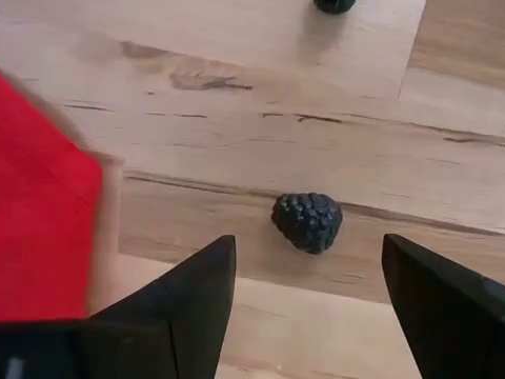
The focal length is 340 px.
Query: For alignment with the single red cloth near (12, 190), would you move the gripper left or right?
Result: left
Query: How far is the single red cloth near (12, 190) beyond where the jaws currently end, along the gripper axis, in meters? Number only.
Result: 0.018
